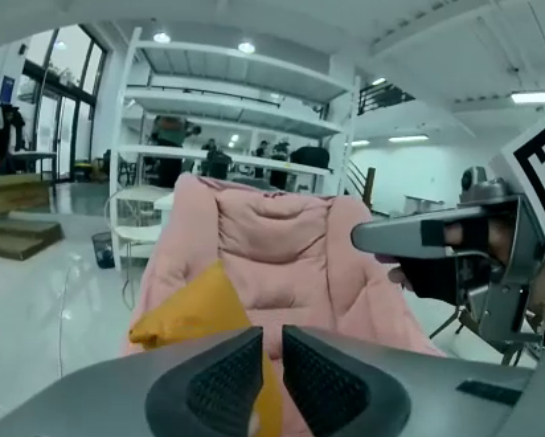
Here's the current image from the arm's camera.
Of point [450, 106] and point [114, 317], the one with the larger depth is point [450, 106].
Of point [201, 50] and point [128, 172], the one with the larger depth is point [128, 172].
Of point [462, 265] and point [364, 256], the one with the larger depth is point [364, 256].
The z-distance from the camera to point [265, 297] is 56 centimeters.
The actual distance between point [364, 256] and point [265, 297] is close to 32 centimeters.
